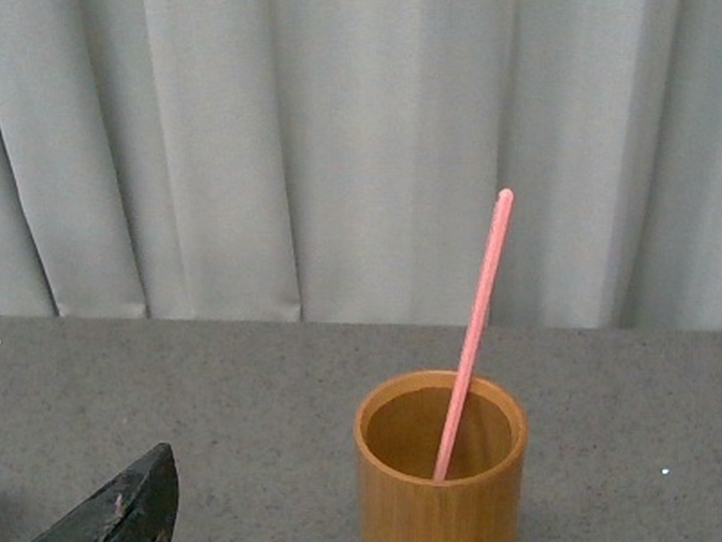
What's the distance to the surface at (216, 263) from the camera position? 62.8 centimetres.
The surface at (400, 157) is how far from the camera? 57.2 centimetres.
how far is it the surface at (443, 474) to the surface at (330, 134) 32.1 centimetres.
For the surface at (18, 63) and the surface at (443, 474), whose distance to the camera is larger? The surface at (18, 63).
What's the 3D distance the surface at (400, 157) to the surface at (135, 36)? 22.2 centimetres.
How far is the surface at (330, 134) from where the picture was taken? 59.1 centimetres.
